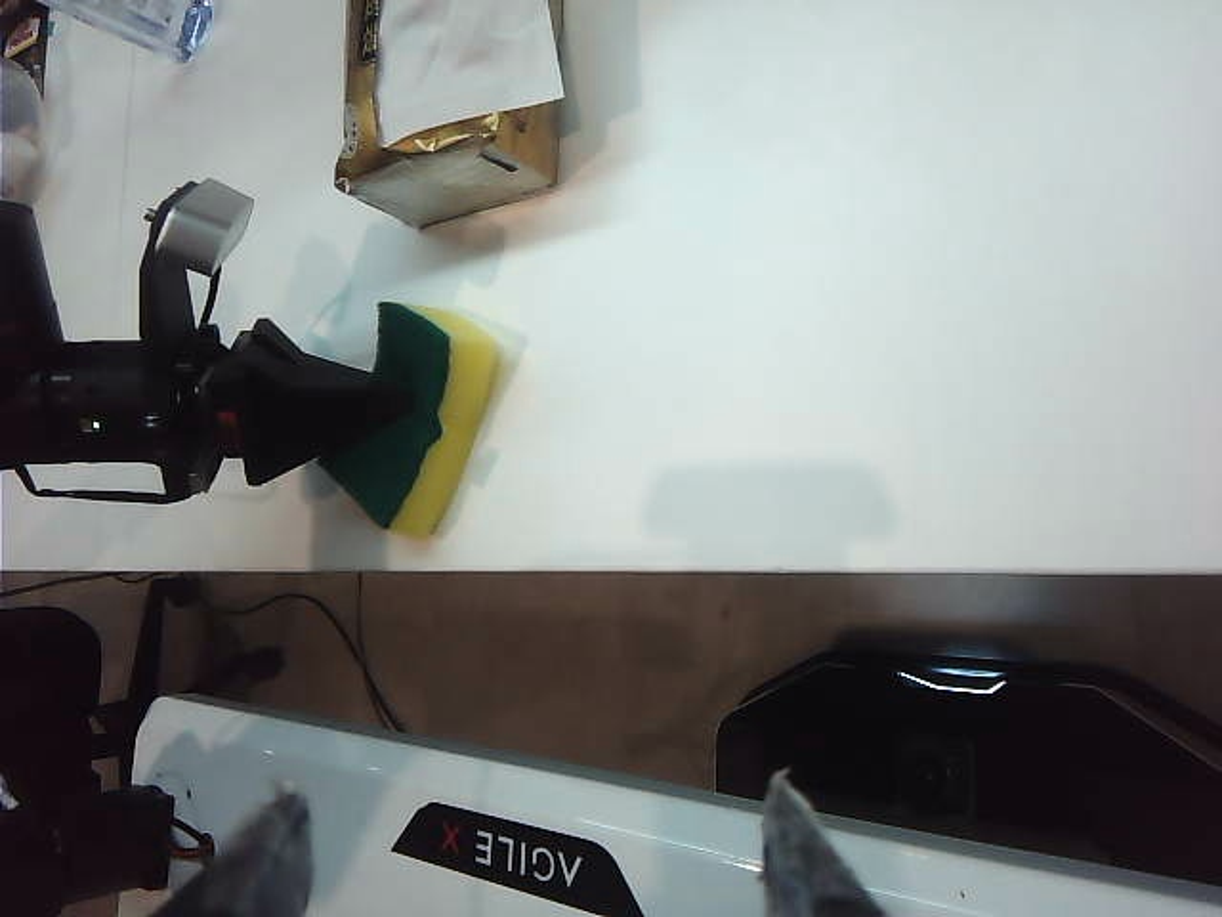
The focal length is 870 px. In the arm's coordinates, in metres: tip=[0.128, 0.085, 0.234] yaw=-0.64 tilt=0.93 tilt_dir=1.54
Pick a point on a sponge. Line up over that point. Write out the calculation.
Sponge: at (430, 423)
Where the gripper would land: (1031, 681)
Offset right in the image ≈ -0.252 m
Offset up in the image ≈ 0.102 m
Image right, in the arm's axes = (cos(yaw), sin(yaw)) = (cos(-0.64), sin(-0.64)) = (0.802, -0.597)
Image up, in the arm's axes = (-sin(yaw), cos(yaw)) = (0.597, 0.802)
Move = offset right * image right + offset up * image up = -0.252 * (0.802, -0.597) + 0.102 * (0.597, 0.802) = (-0.141, 0.232) m
Target = tip + move = (0.128, 0.085) + (-0.141, 0.232) = (-0.013, 0.317) m
Distance to move = sqrt((-0.141)^2 + 0.232^2) = 0.271 m
Lined up already (within 0.02 m)? 0.271 >= 0.02, so no
